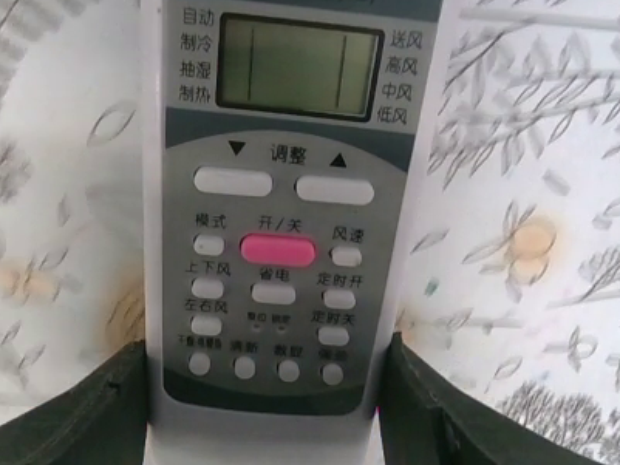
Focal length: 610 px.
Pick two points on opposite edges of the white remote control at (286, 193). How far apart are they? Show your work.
Physical size ≈ 5.0 cm
Edge pixels: (144, 193), (416, 193)
Size in pixels = 416 − 144 = 272 px
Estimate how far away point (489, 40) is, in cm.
12.3
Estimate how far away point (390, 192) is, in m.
0.111
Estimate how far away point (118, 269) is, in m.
0.148
